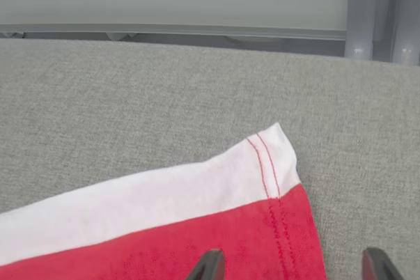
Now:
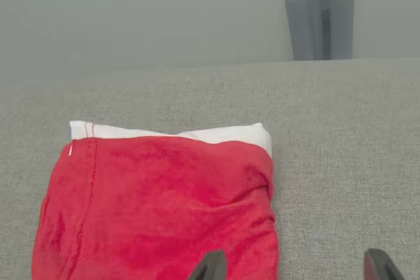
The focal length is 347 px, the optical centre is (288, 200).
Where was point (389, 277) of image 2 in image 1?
on the gripper
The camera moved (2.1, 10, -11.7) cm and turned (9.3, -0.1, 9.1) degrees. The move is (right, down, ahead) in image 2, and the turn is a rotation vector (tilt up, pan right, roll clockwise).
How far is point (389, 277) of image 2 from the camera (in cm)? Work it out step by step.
Same point in image 1: it moves with the camera, so can't triangulate
Depth ≈ 9.1 cm
